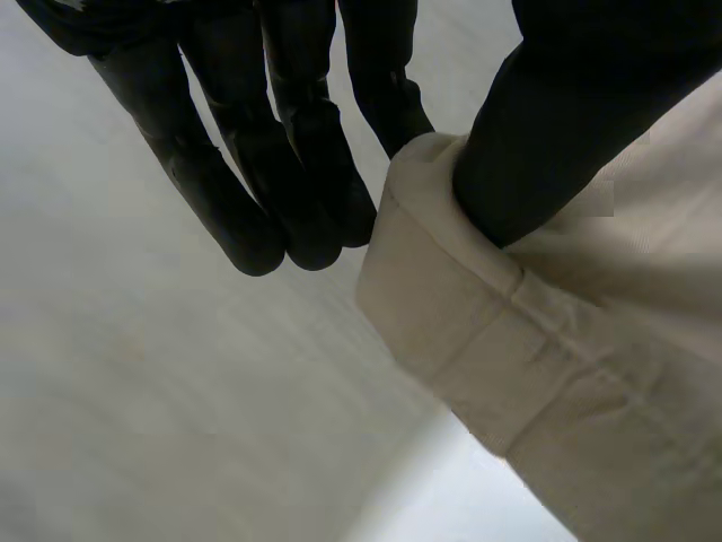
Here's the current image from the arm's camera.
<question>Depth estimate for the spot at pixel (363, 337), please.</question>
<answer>About 67.2 cm</answer>
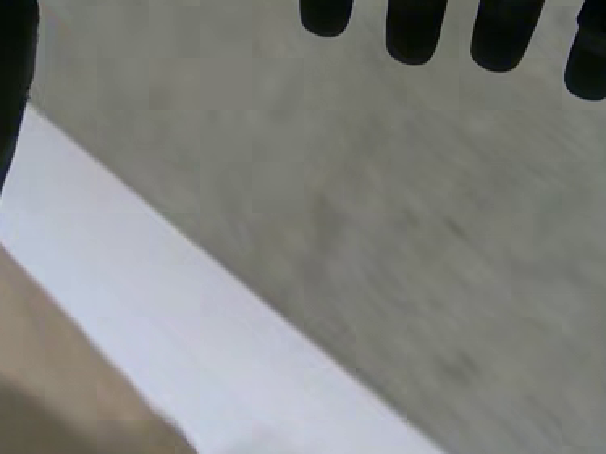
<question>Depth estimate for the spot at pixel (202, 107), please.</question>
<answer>About 70.6 cm</answer>
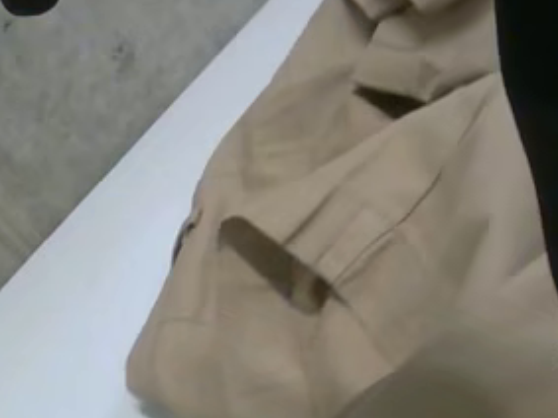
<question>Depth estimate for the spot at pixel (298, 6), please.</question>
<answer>About 81.1 cm</answer>
